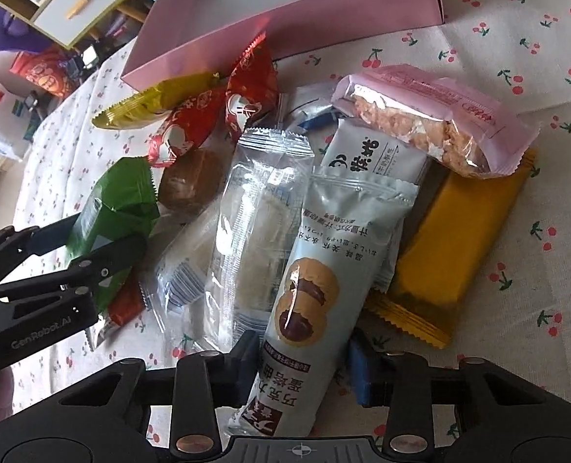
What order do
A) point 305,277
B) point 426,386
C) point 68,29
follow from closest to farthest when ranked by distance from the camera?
point 426,386
point 305,277
point 68,29

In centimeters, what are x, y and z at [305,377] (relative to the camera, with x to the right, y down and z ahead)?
(0.7, 5.6, 13.2)

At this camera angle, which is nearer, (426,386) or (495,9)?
(426,386)

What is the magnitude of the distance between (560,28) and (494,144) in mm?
126

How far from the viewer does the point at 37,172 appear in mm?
438

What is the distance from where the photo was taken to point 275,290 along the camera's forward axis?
155mm

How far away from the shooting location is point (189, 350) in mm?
201

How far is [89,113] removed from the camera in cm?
38.8

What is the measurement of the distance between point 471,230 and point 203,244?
0.133 m

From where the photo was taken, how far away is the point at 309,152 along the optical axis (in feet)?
0.507

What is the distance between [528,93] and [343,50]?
4.78 inches

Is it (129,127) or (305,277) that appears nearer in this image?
(305,277)

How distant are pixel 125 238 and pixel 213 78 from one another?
0.423 feet

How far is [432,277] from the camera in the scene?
141 mm

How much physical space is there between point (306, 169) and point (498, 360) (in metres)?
0.115

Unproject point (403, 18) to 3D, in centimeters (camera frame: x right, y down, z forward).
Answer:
(7.2, -13.4, 19.1)

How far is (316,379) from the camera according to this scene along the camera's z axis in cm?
13.3

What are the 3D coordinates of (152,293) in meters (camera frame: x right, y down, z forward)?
(-0.088, 0.040, 0.226)

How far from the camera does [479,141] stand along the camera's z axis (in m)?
0.124

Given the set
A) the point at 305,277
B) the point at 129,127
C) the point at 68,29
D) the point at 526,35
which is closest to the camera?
the point at 305,277

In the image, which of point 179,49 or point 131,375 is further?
point 179,49

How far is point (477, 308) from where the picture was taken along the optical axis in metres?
0.138

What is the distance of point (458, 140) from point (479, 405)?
0.104m
